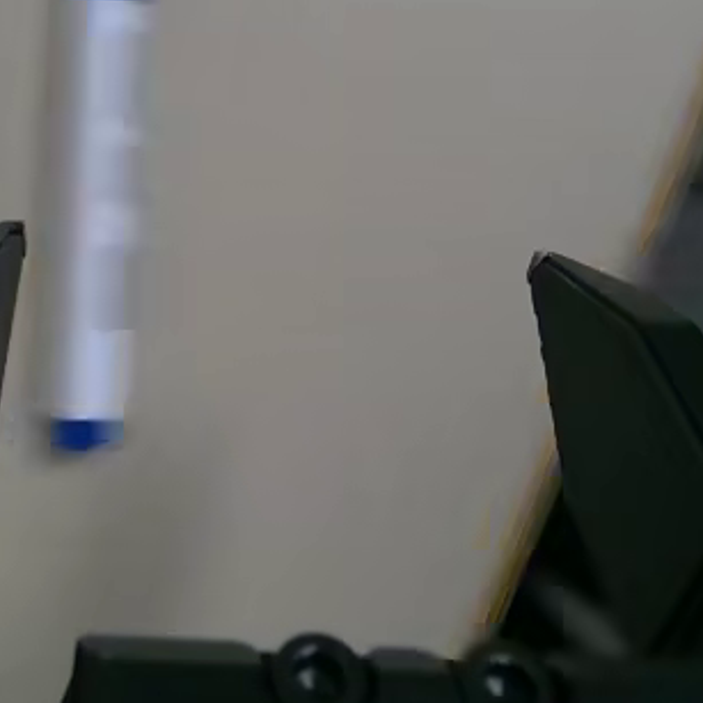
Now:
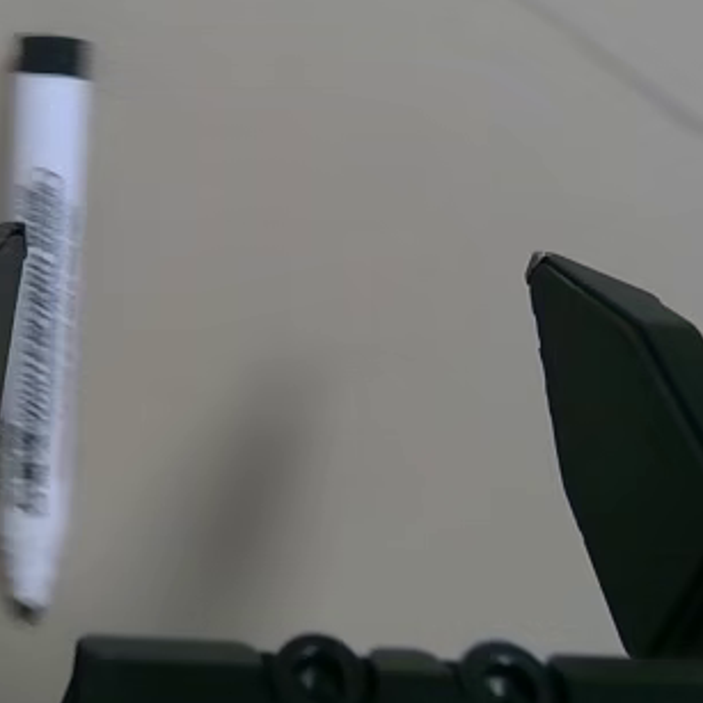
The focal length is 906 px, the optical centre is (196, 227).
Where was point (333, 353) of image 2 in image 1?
[10, 200]
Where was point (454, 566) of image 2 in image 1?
[132, 390]
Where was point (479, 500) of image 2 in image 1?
[150, 328]
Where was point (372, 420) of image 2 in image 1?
[49, 259]
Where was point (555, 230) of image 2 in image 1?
[201, 84]
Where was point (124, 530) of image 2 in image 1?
out of view
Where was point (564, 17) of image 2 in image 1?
out of view
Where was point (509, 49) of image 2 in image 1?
out of view
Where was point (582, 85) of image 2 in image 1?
out of view
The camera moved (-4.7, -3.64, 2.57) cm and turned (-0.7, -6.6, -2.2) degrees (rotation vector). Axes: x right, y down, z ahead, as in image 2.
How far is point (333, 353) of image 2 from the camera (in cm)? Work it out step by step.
In image 1: (10, 200)
Lens distortion: small
Corrected for the turn = (10, 200) rotated by (0.7, 6.6, 2.2) degrees = (118, 184)
Shift in x = 118 - 333 = -215 px
Pixels from centre = 118 - 196 = -78 px
Depth = (focal length * move right - pixels from centre * move ahead) / shift = (906 * (-4.7) - (-78) * 2.57) / (-215) = (-4258.2 - (-200.46)) / (-215) = -4057.74 / (-215) = 18.9 cm
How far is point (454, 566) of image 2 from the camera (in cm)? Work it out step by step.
In image 1: (132, 390)
Lens distortion: small
Corrected for the turn = (132, 390) rotated by (0.7, 6.6, 2.2) degrees = (231, 378)
Shift in x = 231 - 454 = -223 px
Pixels from centre = 231 - 196 = 35 px
Depth = (focal length * move right - pixels from centre * move ahead) / shift = (906 * (-4.7) - 35 * 2.57) / (-223) = (-4258.2 - 89.95) / (-223) = -4348.15 / (-223) = 19.5 cm
